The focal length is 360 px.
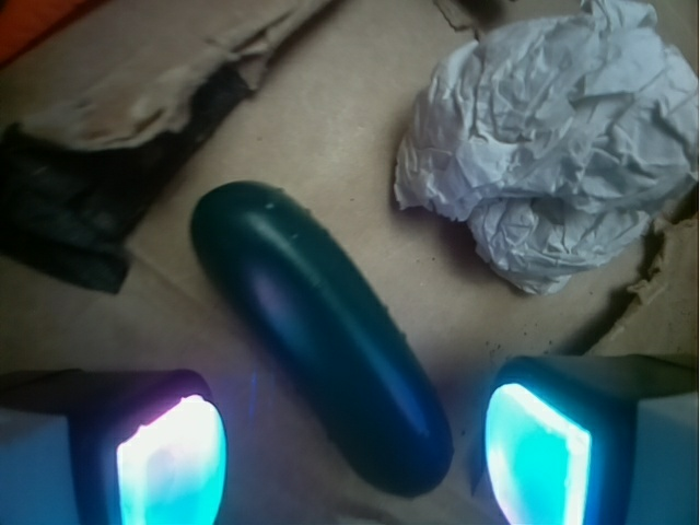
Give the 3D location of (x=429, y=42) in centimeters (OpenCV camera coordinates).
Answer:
(2.5, -5.9, 9.1)

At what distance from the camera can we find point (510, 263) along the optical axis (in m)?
0.077

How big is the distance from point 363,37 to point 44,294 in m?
0.104

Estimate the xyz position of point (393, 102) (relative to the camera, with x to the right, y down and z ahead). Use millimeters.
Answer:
(15, -42, 90)

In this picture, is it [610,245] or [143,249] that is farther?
[143,249]

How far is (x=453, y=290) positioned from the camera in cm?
9.3

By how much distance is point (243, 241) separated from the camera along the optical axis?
0.073 m

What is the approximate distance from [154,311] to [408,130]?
0.075 metres

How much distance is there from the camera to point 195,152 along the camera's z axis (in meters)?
0.087

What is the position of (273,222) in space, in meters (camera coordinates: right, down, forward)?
(-0.012, -0.009, 0.074)

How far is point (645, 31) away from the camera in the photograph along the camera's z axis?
4.9 centimetres

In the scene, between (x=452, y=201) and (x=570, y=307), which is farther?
(x=570, y=307)

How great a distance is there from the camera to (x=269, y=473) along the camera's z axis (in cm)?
9.1

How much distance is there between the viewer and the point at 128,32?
0.269 feet

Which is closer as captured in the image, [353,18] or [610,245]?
[610,245]

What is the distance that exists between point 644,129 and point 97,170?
0.342 feet

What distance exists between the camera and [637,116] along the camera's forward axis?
5.0 centimetres

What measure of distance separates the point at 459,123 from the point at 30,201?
0.095m

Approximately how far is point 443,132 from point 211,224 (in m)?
0.050

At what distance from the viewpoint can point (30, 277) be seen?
0.086m

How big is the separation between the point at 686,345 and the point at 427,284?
0.268 feet
